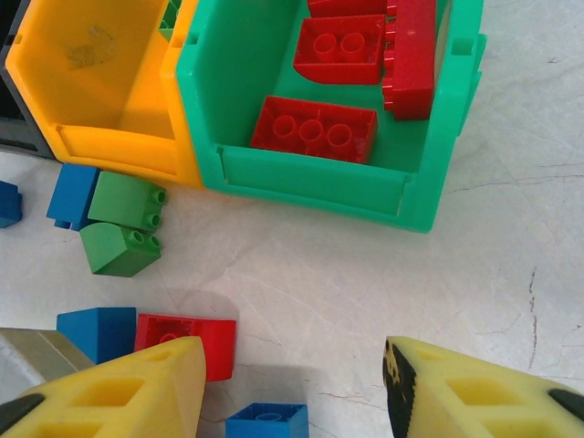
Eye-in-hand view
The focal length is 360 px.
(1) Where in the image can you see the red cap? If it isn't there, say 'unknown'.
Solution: unknown
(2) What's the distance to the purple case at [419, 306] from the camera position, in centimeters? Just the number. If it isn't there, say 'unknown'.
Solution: unknown
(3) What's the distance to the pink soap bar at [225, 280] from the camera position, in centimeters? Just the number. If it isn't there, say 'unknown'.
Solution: unknown
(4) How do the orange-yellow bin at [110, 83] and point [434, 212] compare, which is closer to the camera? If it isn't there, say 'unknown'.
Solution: point [434, 212]
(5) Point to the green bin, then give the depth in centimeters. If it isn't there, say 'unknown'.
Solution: [319, 178], 16.8 cm
